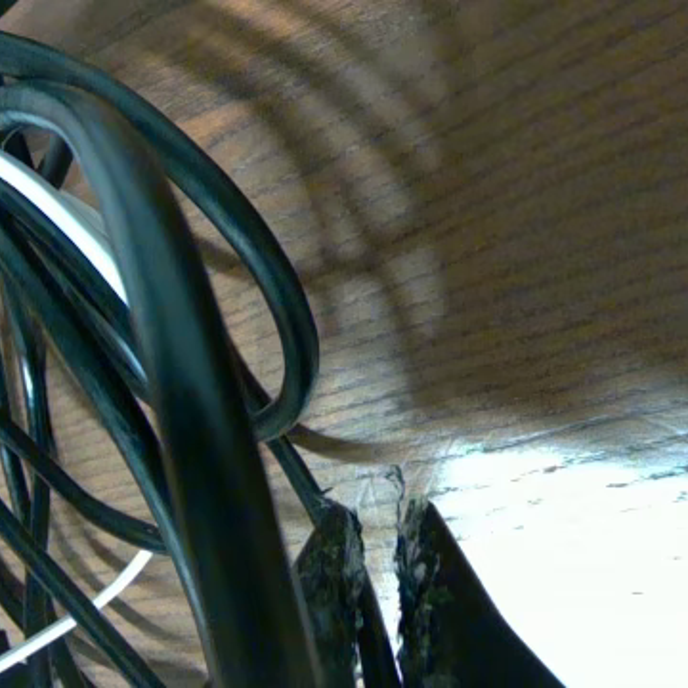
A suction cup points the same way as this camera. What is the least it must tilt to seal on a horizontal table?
about 27°
